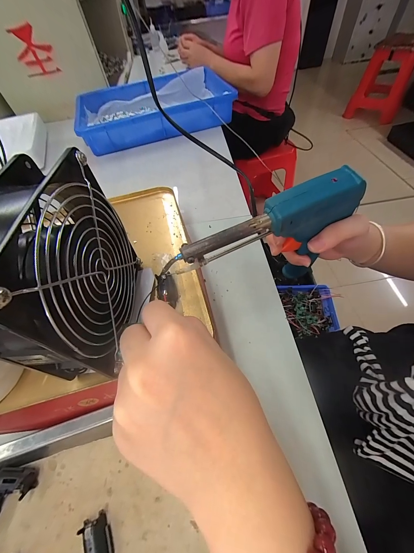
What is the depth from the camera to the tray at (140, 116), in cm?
56.6
